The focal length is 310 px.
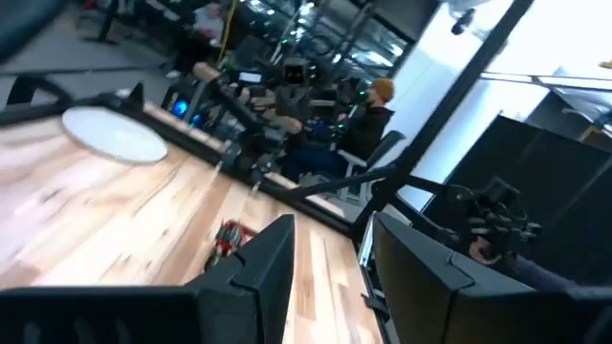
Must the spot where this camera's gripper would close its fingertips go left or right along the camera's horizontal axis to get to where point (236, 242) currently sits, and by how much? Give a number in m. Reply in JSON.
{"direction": "left", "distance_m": 0.114}

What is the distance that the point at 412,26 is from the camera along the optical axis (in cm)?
348.4

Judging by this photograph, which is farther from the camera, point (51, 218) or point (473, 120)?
point (473, 120)

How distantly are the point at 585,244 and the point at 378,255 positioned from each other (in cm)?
208.0

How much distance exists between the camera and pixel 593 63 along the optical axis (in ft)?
9.367

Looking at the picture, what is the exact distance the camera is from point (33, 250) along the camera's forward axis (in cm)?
34.5

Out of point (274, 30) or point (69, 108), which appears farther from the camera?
point (274, 30)

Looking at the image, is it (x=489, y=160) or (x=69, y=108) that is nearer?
(x=69, y=108)

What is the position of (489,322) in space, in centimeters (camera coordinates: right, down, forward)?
(2.9, 2.3, 4.9)

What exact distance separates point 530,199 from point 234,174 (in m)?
2.026

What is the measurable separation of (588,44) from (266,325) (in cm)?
400.7

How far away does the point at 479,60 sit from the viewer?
2.296 ft

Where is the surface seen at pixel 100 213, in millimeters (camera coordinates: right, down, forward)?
(-301, 56, 446)

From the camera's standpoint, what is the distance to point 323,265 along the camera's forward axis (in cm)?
67.1

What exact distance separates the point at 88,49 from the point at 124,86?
83.5 centimetres

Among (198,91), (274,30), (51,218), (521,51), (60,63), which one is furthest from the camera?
(274,30)

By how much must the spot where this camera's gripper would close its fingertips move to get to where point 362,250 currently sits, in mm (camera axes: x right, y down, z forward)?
(131, 177, 689)

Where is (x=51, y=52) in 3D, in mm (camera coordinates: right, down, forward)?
(-2340, -1120, 2792)

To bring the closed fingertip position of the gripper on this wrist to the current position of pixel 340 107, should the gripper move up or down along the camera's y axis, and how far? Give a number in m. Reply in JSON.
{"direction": "up", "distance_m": 0.161}

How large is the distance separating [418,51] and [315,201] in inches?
124.31

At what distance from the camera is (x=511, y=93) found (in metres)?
3.115

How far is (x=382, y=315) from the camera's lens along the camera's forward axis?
2.058 ft

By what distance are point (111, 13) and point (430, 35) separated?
154.50 inches

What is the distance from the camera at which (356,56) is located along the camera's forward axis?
3.622 meters

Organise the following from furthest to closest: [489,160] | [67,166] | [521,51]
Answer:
[521,51] → [489,160] → [67,166]

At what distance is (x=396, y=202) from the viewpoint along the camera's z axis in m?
0.863

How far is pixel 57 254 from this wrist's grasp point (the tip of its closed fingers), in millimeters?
397
